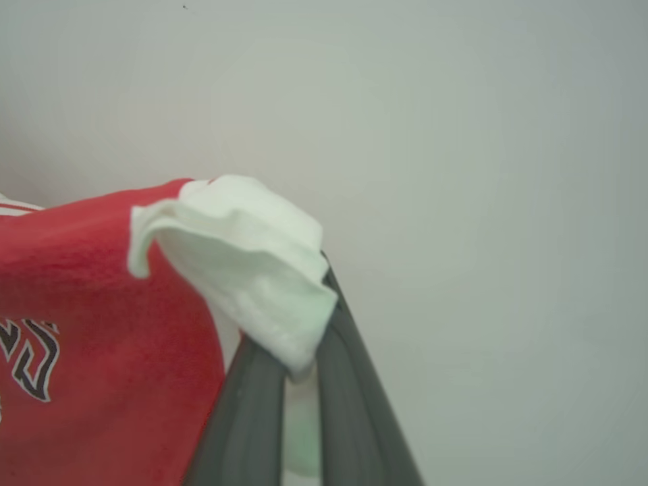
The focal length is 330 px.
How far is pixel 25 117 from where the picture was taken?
0.767ft

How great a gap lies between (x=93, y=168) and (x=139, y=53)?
0.10 metres

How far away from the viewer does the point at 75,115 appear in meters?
0.23

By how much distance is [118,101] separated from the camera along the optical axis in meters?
0.23

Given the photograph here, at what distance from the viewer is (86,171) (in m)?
0.24

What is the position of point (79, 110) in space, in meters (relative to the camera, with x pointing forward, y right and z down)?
(0.232, -0.186, -0.102)

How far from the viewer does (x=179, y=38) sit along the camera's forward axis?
0.22 meters

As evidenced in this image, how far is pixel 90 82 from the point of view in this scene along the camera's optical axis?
226 mm

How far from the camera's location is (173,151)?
0.790ft

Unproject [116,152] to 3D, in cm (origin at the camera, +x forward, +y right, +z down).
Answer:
(24.0, -16.1, -7.1)

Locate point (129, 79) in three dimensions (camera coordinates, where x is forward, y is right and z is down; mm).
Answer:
(227, -142, -121)

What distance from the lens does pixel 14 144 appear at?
9.49 inches

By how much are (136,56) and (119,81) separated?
0.075 feet

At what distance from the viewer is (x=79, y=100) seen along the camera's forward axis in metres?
0.23
